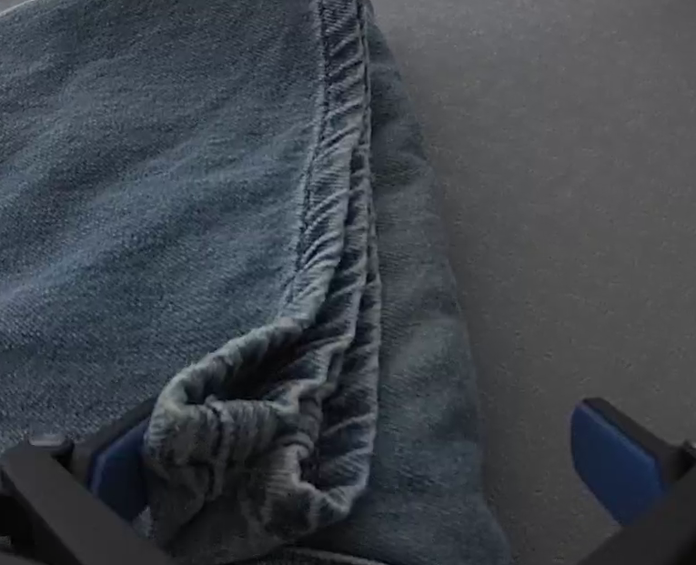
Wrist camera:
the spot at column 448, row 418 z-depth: 163 millimeters.
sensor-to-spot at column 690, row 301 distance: 193 millimeters.
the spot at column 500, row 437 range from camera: 185 millimeters.
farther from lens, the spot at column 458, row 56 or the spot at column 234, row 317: The spot at column 458, row 56.
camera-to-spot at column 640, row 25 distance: 271 millimeters.
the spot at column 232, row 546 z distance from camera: 121 millimeters.
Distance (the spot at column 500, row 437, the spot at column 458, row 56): 172 millimeters.
